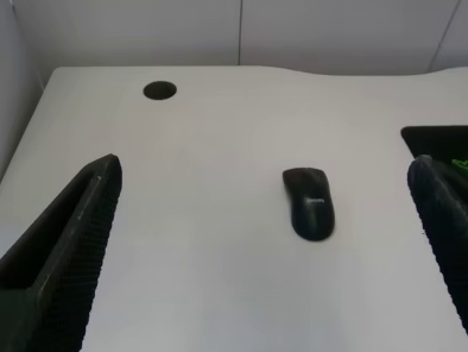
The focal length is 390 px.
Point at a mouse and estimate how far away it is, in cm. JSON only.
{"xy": [307, 183], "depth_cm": 49.1}
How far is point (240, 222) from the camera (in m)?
0.486
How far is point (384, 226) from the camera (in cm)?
49.2
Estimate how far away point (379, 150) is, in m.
0.593
